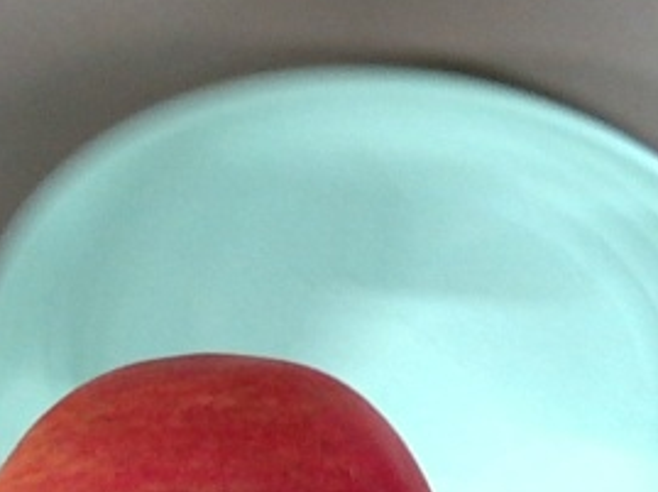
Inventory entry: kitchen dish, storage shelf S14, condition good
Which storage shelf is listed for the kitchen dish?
Shelf S14
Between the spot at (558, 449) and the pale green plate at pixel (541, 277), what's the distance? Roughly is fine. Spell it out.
Six centimetres.
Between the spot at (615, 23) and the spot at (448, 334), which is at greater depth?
The spot at (448, 334).
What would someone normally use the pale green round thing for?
It looks like a plate or shallow dish, which is normally used for holding or serving food.
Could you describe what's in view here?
The rounded top of a red fruit that looks like an apple, with some orange-yellow on its left side, rises from the bottom edge of the photo. Behind it is a smooth, pale aqua-green dish with a curved rim. The surface beyond the dish is a plain brownish grey.
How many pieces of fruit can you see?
There is one piece of fruit in view.
